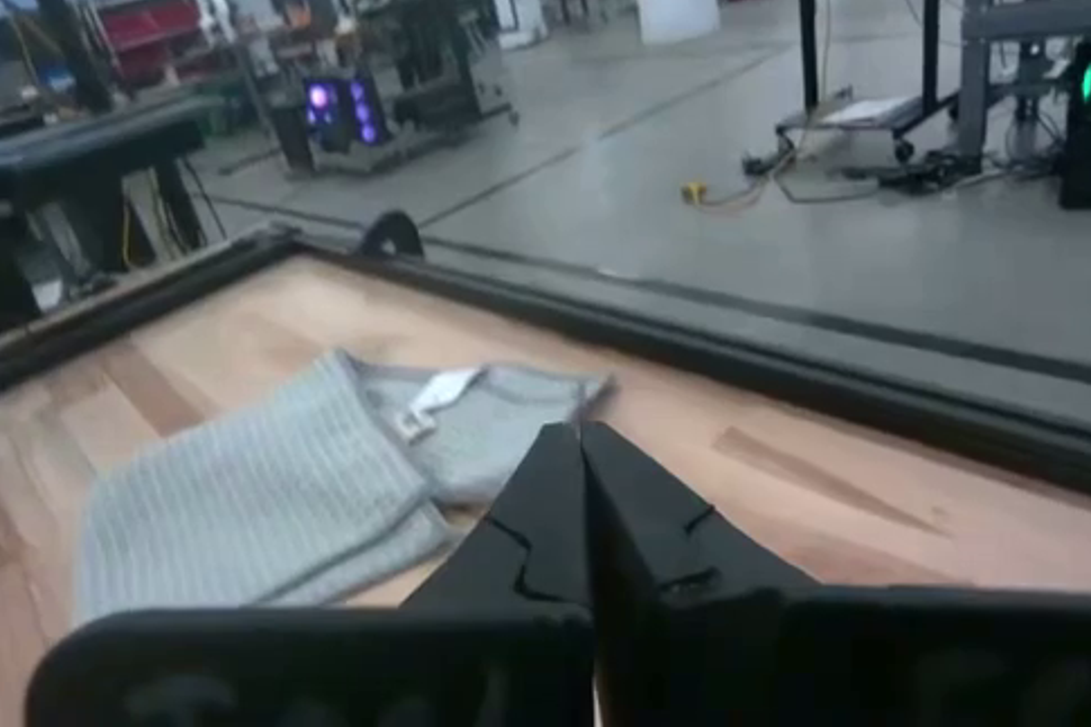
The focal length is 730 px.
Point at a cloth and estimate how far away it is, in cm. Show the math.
Position in the image: (268, 512)
Edges: (74, 616), (537, 370)
Apparent size = sqrt((537 - 74)^2 + (616 - 370)^2) = 524 px
Actual size: about 26.5 cm
Distance = focal length * actual size / apparent size = 730 * 26.5 / 524 = 36.9 cm
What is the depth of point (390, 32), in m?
4.966
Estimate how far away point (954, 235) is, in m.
2.268
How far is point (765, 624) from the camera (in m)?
0.047
